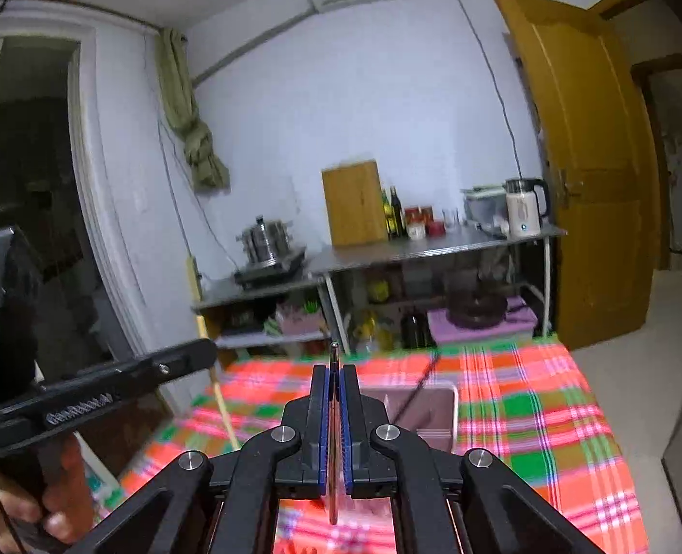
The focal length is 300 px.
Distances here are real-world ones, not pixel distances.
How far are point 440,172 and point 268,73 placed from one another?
1.154 m

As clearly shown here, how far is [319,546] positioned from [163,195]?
1571 millimetres

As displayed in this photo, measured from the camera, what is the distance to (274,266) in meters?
1.336

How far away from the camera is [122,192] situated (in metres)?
1.058

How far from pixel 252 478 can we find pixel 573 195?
60.69 inches

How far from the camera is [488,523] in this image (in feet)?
0.138

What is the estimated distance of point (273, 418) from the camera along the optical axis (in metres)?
0.460

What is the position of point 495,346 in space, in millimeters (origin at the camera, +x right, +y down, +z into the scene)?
(303, 131, 515)

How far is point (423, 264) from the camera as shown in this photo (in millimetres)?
1536

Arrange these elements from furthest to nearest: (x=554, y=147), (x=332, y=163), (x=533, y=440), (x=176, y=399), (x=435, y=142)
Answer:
1. (x=332, y=163)
2. (x=435, y=142)
3. (x=176, y=399)
4. (x=554, y=147)
5. (x=533, y=440)

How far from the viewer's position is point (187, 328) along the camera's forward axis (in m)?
1.367

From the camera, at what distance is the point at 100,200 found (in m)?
0.965

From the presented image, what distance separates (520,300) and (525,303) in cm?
3.3

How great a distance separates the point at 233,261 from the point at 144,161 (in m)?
0.861

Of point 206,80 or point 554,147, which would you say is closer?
point 554,147

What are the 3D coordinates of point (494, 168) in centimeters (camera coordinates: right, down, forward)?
(84.1, -60.7, 140.9)

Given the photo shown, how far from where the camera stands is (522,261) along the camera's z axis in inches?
56.83

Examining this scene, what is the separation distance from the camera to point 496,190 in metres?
1.226

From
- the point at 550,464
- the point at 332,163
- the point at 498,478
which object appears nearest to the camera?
the point at 498,478

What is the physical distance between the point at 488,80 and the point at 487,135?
0.347 m

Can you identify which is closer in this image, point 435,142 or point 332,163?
point 435,142

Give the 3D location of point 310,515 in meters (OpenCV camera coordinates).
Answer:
(-0.034, 0.281, 0.268)

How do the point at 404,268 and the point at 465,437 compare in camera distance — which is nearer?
the point at 465,437
